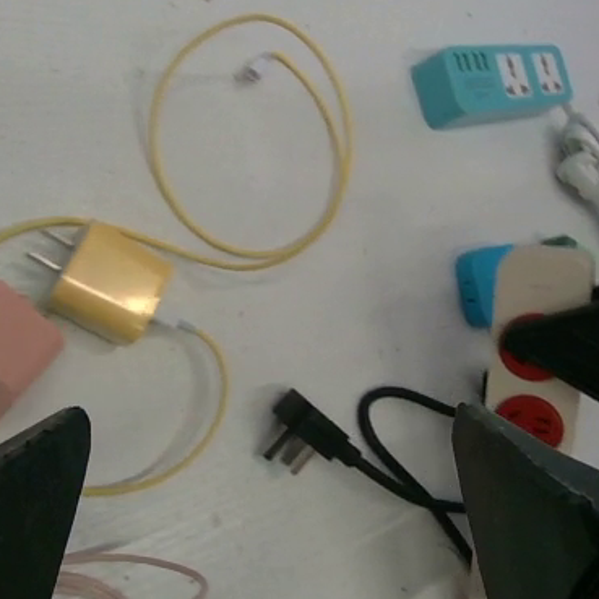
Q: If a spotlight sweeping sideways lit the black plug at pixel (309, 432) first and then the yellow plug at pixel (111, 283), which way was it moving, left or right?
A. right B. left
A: B
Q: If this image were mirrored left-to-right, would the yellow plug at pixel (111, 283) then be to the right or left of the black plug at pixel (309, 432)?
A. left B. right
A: B
